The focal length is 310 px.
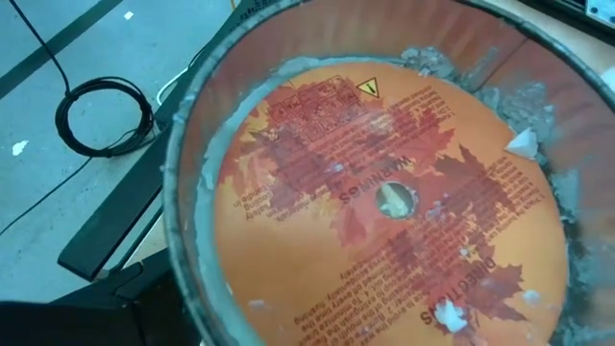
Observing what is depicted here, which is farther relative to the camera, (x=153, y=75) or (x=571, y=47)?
(x=153, y=75)

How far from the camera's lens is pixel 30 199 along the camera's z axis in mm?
1010

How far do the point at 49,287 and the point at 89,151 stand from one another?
431 mm

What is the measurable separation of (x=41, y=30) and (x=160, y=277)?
5.660ft

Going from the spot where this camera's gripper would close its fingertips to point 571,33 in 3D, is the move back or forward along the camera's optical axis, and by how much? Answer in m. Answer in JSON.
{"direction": "forward", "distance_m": 0.337}

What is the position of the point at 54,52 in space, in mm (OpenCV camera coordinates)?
(-1031, -500, 1241)

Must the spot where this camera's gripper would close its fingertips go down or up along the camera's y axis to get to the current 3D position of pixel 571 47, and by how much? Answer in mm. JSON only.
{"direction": "up", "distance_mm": 201}

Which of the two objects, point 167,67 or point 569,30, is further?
point 167,67

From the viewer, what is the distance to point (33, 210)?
0.997 meters

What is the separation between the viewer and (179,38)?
1.353 m

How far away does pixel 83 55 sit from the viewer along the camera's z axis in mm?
1249

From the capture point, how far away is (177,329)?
0.075m

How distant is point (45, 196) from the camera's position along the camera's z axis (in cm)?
101.9

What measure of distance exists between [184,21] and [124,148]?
2.218ft

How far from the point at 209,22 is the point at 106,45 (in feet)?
1.438

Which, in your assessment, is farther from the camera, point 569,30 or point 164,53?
point 164,53

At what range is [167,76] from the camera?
4.164 feet

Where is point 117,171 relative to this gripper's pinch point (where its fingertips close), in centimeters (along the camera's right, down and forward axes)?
(-68.8, -3.6, 97.9)

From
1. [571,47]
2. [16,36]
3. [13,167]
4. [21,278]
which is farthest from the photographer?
[16,36]

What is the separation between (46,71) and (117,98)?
32.4cm

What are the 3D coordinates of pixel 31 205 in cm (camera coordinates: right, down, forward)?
(-90.8, 9.4, 100.2)

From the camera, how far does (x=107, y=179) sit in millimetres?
1072

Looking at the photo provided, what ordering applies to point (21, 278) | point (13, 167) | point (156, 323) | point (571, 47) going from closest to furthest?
point (156, 323) < point (571, 47) < point (21, 278) < point (13, 167)

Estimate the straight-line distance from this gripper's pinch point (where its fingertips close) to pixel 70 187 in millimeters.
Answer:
1242

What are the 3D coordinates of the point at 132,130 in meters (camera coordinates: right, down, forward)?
(-0.646, -0.168, 1.123)

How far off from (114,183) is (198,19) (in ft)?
2.723

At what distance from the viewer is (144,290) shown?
0.063 m
